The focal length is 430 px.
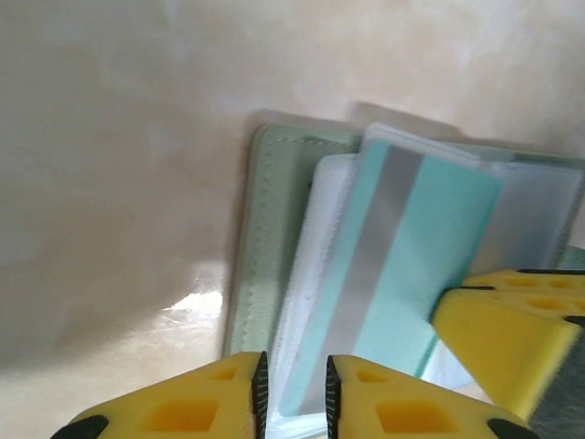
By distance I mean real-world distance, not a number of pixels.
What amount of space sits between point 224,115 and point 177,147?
12mm

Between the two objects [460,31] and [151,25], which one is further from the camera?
[460,31]

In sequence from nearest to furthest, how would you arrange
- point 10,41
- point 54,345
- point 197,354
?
point 10,41, point 54,345, point 197,354

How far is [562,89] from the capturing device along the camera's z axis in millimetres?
154

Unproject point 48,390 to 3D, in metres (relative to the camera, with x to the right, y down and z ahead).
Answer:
(-0.054, 0.038, 0.094)

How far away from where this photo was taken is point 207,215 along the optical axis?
0.323 ft

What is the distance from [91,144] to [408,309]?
10.3cm

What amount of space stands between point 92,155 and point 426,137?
0.091 meters

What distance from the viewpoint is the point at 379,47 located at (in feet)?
0.348

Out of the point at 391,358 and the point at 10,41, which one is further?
the point at 391,358

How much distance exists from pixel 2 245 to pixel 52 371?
3.2 centimetres

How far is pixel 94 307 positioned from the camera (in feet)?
0.304

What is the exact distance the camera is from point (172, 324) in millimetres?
104

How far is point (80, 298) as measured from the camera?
0.296 feet

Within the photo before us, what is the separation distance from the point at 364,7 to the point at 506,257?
0.389 ft

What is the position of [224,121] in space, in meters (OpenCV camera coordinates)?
(-0.015, -0.021, 0.092)

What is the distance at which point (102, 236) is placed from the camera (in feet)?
0.288

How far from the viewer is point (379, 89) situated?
111 millimetres

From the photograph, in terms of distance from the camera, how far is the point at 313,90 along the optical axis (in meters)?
0.101

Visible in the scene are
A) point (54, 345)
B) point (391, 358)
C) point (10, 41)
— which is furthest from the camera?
point (391, 358)

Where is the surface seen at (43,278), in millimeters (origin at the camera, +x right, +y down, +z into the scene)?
(-50, 12, 85)

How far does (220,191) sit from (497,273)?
11.4 centimetres

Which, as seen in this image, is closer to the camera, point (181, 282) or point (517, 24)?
point (181, 282)
